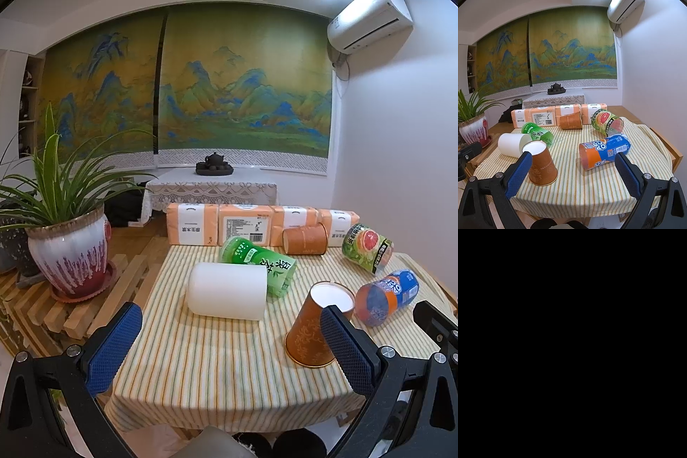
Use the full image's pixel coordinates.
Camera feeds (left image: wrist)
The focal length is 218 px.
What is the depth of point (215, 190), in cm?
110.2
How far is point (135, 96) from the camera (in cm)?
138.6
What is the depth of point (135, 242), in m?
1.14
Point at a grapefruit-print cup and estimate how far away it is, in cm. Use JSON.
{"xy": [366, 246], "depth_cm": 36.8}
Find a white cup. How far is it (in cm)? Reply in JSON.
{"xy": [226, 290], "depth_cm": 24.8}
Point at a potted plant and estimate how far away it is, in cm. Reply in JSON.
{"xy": [68, 246], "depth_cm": 24.6}
